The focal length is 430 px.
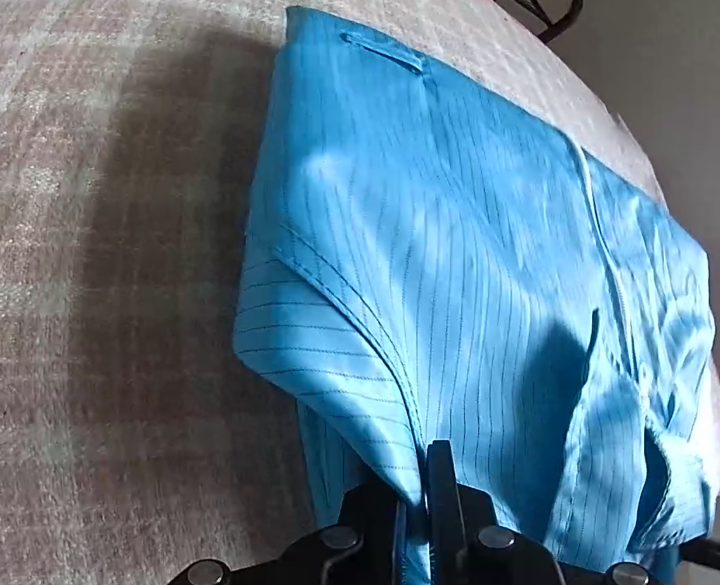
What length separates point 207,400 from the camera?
0.443ft

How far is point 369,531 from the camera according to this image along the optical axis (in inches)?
3.01

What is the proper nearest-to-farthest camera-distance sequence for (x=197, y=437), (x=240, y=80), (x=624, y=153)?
1. (x=197, y=437)
2. (x=240, y=80)
3. (x=624, y=153)

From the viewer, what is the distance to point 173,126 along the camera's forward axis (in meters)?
0.164

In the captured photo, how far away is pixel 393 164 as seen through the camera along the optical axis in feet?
0.474

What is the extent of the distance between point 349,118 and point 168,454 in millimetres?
126

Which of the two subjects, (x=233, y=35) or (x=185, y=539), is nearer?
(x=185, y=539)

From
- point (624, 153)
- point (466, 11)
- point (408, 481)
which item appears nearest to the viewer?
point (408, 481)

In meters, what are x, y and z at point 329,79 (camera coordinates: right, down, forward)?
(-0.013, -0.080, 0.147)

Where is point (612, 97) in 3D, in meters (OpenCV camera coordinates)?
(0.810, -0.690, 1.162)

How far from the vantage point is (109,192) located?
141 mm

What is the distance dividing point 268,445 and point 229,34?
207mm

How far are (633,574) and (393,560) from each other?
4.5 centimetres

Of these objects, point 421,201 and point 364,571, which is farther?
point 421,201

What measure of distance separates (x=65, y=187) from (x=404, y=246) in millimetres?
129

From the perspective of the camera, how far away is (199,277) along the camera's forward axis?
0.149 metres

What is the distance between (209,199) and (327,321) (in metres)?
0.090

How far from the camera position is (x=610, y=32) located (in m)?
1.139

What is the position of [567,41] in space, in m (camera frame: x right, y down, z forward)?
(0.738, -0.985, 1.297)

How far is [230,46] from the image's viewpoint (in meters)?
0.195

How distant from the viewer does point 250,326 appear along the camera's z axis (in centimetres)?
10.3

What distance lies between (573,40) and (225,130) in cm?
164.1

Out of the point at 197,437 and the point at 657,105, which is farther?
the point at 657,105
